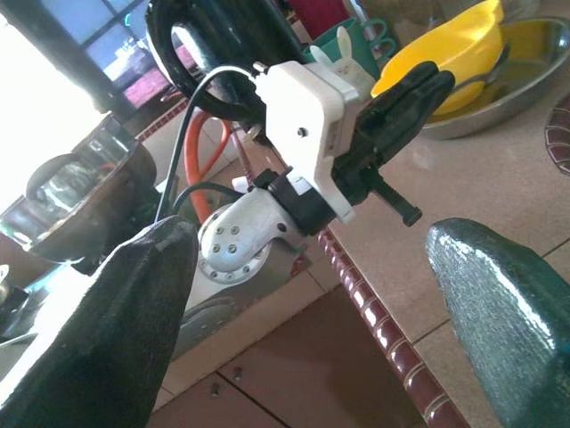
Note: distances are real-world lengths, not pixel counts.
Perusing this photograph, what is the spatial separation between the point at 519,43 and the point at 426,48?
0.082m

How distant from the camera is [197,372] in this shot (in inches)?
23.18

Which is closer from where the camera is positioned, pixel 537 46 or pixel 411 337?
pixel 411 337

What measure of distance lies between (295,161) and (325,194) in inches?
1.02

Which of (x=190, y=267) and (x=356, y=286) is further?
(x=356, y=286)

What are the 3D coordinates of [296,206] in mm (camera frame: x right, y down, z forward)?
(7, -3, 228)

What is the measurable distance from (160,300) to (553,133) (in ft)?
0.993

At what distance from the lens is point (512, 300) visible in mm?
65

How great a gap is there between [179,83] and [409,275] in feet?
1.222

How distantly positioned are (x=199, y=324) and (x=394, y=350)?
0.124 meters

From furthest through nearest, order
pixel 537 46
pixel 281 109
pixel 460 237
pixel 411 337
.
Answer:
pixel 537 46
pixel 411 337
pixel 281 109
pixel 460 237

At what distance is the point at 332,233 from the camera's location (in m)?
0.337

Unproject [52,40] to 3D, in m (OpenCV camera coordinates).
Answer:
(-0.701, -0.513, 1.070)

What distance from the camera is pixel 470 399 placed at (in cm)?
17.3

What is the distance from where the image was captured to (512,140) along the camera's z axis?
27.9 centimetres

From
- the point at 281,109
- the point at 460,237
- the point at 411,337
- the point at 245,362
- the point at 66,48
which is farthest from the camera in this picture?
the point at 66,48

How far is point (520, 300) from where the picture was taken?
2.47 inches

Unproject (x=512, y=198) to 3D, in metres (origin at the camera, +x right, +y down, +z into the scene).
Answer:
(0.154, -0.009, 0.241)

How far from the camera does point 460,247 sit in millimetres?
82

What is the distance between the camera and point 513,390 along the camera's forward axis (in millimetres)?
67

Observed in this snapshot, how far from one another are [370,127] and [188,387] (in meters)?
0.568

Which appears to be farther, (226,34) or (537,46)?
(226,34)

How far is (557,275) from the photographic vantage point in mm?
66
